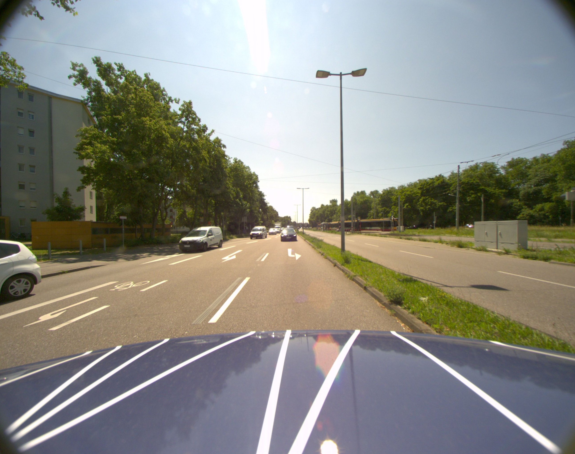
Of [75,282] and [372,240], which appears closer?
[75,282]

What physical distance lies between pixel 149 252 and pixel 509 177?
3912 inches

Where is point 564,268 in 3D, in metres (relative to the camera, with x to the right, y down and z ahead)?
(10.44, 1.56, 7.58)

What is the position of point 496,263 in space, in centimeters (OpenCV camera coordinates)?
(908, 158, 875)

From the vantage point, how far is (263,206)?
7057cm

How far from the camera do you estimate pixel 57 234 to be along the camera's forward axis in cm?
1685

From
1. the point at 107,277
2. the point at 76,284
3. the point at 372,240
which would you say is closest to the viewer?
the point at 76,284

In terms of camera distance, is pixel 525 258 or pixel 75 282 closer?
pixel 75 282

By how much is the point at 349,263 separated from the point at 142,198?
17.9 metres

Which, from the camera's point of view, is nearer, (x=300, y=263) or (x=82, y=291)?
(x=82, y=291)

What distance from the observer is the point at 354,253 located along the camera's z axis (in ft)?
40.7

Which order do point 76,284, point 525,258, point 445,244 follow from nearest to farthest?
point 76,284 < point 525,258 < point 445,244

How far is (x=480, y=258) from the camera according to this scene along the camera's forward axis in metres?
10.3

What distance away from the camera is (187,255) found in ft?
43.6

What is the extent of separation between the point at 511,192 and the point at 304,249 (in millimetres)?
89067

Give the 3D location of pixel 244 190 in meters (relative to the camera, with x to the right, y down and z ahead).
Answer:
(-9.27, -7.84, 43.62)

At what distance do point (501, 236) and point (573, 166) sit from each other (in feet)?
226

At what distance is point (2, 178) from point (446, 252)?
177ft

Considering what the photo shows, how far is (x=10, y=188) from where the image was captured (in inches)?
1145

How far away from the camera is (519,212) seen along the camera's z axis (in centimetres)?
6023

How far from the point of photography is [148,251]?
1528cm

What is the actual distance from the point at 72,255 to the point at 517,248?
26063 millimetres

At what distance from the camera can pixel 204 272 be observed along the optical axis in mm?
8053
